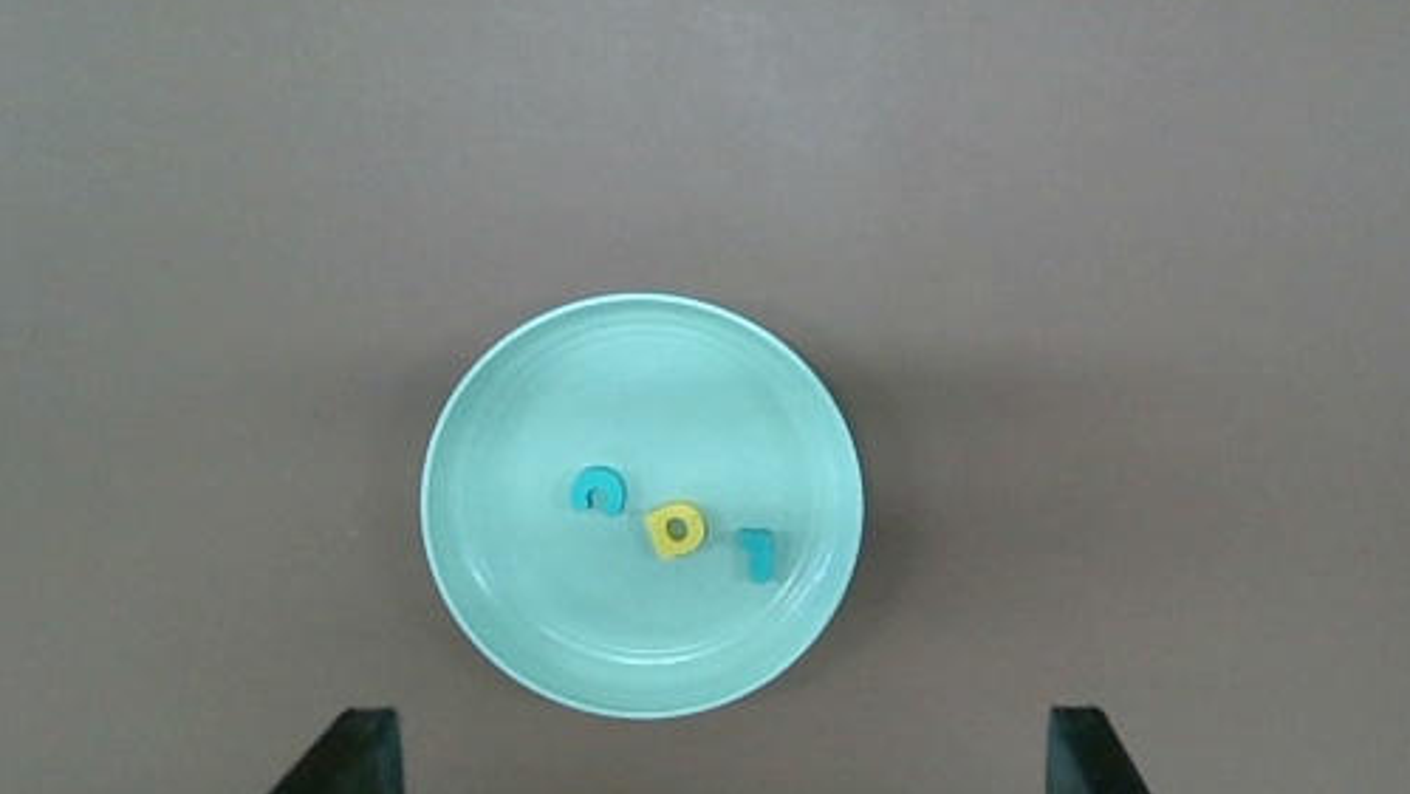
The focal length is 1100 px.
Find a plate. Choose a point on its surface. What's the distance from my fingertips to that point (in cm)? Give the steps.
Where the fingertips would meet: at (728, 731), depth ≈ 16.4 cm
Plate: at (665, 391), depth ≈ 50.6 cm
Ahead = object depth - fingertip depth = 50.6 - 16.4 = 34.2 cm
Right of the fingertips ≈ -5.0 cm
Down from the fingertips ≈ -2.8 cm
Straight-line distance = √(ahead² + right² + down²) = √(34.2² + (-5.0)² + (-2.8)²) = 34.7 cm
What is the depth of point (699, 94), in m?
0.50
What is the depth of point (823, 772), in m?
0.54
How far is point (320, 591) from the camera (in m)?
0.52
